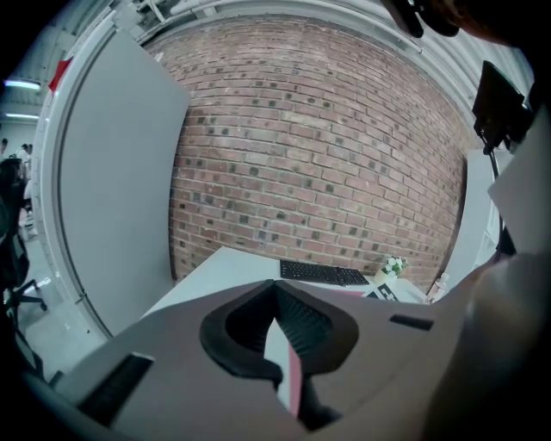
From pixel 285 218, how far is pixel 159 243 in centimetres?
65.7

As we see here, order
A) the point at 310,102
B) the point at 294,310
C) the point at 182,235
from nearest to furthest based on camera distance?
the point at 294,310, the point at 310,102, the point at 182,235

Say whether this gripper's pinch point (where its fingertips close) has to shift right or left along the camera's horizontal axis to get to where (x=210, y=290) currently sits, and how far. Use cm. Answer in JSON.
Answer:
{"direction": "left", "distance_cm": 20.6}

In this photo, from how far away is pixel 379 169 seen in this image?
537 mm

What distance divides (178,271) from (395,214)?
4.534ft

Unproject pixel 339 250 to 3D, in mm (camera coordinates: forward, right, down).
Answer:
(631, 345, 165)

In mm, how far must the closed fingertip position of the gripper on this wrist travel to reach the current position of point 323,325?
58

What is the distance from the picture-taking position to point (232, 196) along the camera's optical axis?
60.6cm

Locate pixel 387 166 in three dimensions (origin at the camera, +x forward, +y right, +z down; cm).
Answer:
(53.0, 60.2, -27.7)

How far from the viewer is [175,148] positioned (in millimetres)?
495

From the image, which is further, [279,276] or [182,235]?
[182,235]

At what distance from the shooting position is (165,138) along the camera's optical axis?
1.363ft

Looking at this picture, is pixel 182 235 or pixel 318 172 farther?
pixel 182 235

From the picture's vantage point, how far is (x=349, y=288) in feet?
1.601

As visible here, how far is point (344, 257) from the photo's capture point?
2.091ft

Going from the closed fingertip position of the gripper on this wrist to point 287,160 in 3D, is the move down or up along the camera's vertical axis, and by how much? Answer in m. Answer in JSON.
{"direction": "up", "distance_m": 0.319}

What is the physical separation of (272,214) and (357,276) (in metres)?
0.534

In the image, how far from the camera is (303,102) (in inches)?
19.48

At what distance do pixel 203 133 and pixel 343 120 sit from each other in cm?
70.6

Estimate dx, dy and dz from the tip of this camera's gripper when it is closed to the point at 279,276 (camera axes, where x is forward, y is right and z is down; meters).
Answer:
(0.398, 0.014, 0.186)

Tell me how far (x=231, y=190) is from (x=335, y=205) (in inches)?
19.89

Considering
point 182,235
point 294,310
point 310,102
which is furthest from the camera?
point 182,235

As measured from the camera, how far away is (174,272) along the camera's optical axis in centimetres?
72.3

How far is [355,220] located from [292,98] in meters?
0.685

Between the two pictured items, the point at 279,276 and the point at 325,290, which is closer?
the point at 325,290

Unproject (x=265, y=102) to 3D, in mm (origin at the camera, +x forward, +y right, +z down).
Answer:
(504, -41, -568)

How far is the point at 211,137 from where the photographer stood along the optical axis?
1.806 ft
